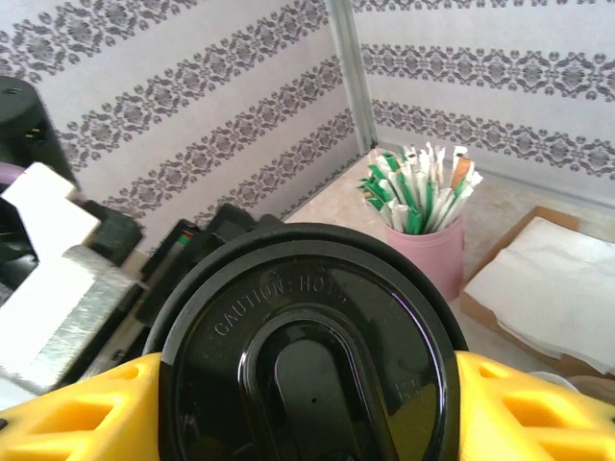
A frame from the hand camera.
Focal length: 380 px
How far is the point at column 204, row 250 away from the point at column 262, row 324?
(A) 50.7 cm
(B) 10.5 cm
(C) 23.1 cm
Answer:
B
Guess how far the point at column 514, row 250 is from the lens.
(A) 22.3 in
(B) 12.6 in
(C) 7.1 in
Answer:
A
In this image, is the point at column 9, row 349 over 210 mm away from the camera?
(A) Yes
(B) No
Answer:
B
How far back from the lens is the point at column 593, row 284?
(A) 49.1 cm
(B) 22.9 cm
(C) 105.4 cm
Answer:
A
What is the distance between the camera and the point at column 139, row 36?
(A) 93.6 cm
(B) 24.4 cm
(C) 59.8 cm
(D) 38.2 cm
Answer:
C
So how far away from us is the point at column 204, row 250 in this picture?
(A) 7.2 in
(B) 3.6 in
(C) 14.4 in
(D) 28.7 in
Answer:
A
